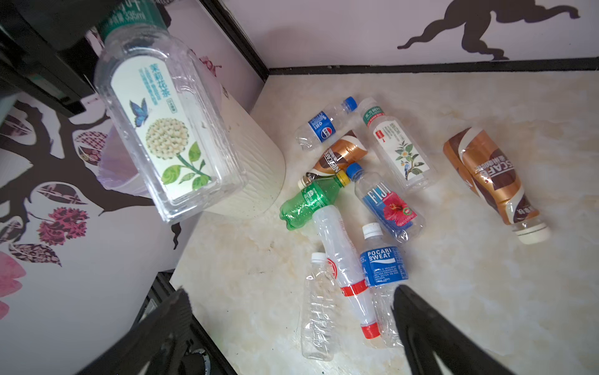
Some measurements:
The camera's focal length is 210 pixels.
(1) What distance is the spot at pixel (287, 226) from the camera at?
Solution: The camera is separated from the spot at pixel (287, 226) by 44.5 centimeters.
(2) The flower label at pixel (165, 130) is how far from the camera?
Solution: The depth of the flower label at pixel (165, 130) is 12.3 centimeters.
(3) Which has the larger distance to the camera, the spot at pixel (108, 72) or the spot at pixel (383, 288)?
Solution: Between the spot at pixel (383, 288) and the spot at pixel (108, 72), the one that lies farther from the camera is the spot at pixel (383, 288).
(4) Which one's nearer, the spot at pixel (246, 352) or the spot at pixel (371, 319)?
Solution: The nearer to the camera, of the spot at pixel (246, 352) and the spot at pixel (371, 319), is the spot at pixel (371, 319).
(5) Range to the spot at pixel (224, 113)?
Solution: The depth at the spot at pixel (224, 113) is 36.1 centimeters.
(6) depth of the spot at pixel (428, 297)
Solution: In camera coordinates, the spot at pixel (428, 297) has a depth of 32.7 centimeters.
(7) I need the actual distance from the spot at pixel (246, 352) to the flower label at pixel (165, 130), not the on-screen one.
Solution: The Euclidean distance from the spot at pixel (246, 352) to the flower label at pixel (165, 130) measures 48.6 centimeters.
